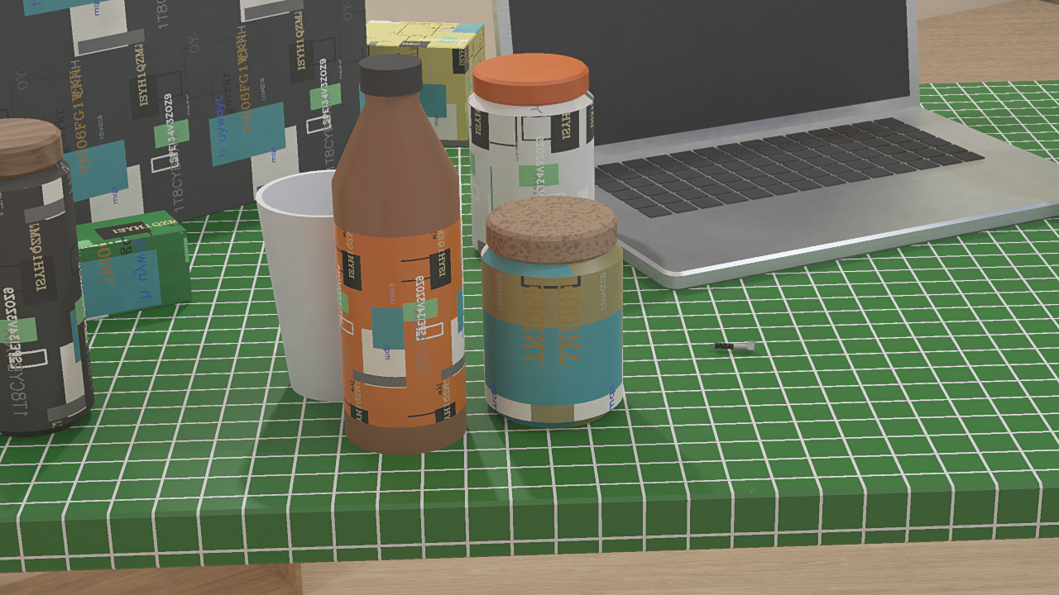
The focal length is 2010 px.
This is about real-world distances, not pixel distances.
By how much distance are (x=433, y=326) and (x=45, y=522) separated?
0.206 metres

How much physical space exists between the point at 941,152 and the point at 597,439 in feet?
1.623

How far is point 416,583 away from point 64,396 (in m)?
1.607

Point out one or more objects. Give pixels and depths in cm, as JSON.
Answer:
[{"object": "laptop", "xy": [772, 133], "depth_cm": 145.1}, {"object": "bottle", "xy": [399, 270], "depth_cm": 96.1}]

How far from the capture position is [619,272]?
3.312ft

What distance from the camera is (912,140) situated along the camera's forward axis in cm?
142.7

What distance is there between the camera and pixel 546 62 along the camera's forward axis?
1.234 metres

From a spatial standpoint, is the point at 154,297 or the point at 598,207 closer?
the point at 598,207

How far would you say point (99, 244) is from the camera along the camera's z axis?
115.7cm

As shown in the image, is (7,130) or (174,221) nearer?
(7,130)

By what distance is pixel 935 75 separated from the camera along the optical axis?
15.815 feet

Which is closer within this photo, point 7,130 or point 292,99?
point 7,130

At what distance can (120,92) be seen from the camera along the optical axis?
126.9cm

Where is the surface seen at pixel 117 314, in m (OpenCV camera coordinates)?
(-0.241, 0.010, 1.175)

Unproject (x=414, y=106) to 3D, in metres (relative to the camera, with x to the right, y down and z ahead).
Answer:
(-0.055, -0.091, 0.956)

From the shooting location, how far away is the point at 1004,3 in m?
5.490

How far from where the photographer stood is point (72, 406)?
102.4 cm

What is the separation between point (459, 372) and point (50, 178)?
222 mm
